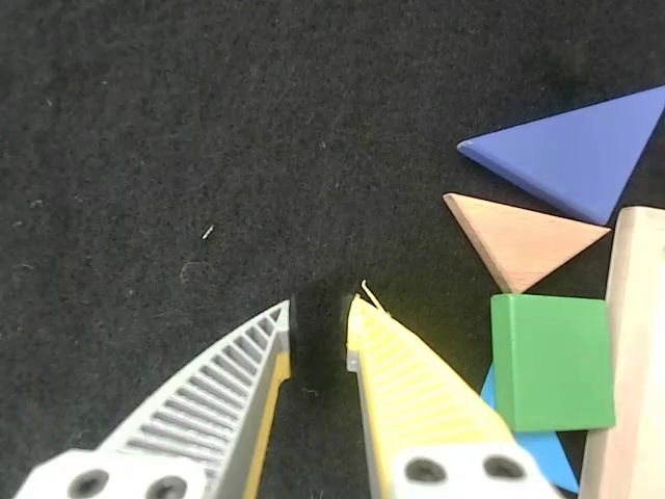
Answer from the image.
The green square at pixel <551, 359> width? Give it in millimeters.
33 millimeters
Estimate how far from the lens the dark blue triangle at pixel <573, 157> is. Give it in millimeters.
137 millimeters
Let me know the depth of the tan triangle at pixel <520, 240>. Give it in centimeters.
13.3 centimeters
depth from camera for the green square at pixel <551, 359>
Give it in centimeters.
12.9 centimeters
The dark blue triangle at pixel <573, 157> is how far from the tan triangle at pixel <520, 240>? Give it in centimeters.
3.0 centimeters
